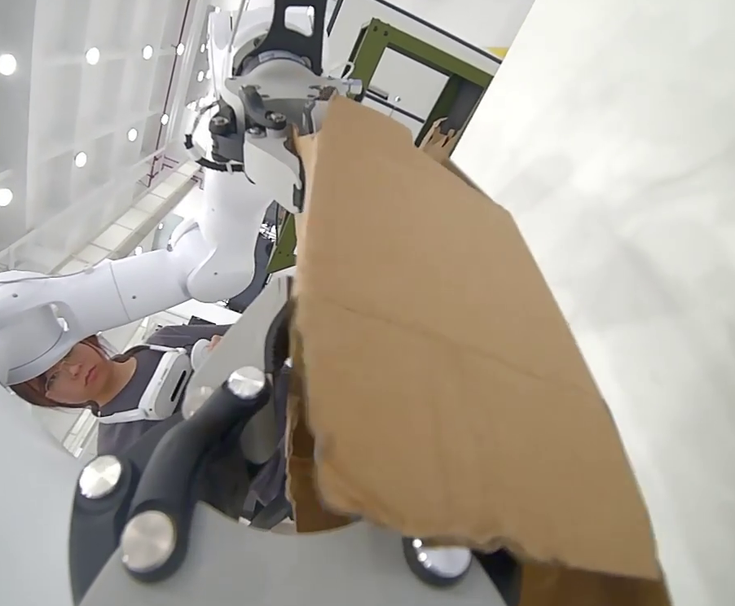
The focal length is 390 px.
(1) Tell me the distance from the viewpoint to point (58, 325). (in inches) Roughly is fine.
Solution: 17 inches
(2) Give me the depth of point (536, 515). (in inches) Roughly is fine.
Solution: 3 inches
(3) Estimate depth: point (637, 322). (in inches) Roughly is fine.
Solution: 11 inches
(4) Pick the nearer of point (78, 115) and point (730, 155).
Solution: Point (730, 155)
